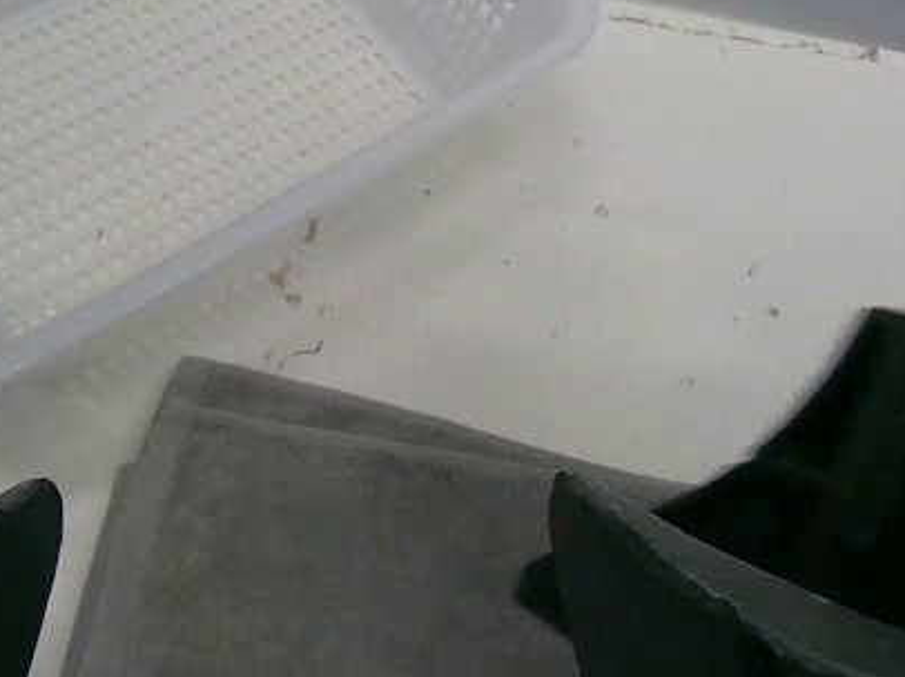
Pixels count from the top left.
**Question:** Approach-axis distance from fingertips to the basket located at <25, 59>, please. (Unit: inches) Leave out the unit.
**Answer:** 13.6

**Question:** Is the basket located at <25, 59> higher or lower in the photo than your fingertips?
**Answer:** higher

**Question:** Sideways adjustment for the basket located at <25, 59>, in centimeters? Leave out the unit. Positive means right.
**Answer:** -16.7

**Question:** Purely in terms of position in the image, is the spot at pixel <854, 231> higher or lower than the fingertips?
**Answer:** higher

